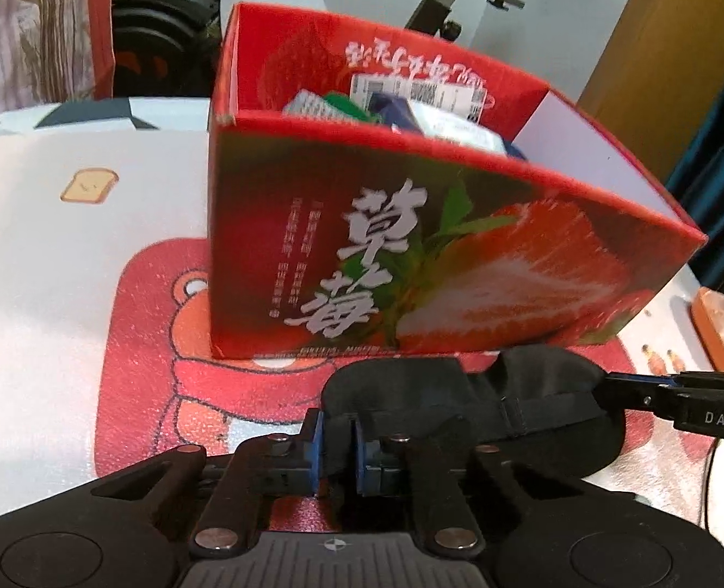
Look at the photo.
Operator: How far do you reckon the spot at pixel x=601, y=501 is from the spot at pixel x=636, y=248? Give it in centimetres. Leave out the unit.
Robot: 18.5
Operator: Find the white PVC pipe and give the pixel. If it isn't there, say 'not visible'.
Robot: not visible
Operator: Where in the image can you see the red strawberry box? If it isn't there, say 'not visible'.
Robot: x=399, y=239
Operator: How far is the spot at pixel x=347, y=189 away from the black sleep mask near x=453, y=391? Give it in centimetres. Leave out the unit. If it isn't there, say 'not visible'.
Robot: 11.3
